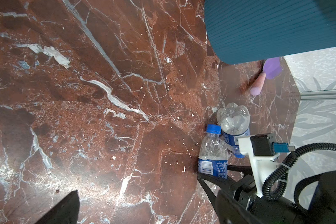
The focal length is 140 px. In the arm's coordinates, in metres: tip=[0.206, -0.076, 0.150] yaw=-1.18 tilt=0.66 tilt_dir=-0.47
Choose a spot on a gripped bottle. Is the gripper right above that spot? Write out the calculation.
Gripped bottle: pixel (212, 154)
Going straight down, the gripper lands at: (97, 150)
Offset right in the picture ≈ 0.236 m
Offset up in the picture ≈ -0.034 m
Picture right, in the arm's axes = (cos(yaw), sin(yaw)) = (cos(-1.18), sin(-1.18)) = (0.381, -0.925)
Picture up, in the arm's axes = (-sin(yaw), cos(yaw)) = (0.925, 0.381)
Move = offset right × picture right + offset up × picture up = 0.236 × (0.381, -0.925) + (-0.034) × (0.925, 0.381) = (0.058, -0.231) m
Target = tip + move = (0.206, -0.076) + (0.058, -0.231) = (0.264, -0.307) m
Length of the move = √(0.058² + (-0.231)²) = 0.238 m
Lined up (within 0.02 m)? 0.238 ≥ 0.02, so no
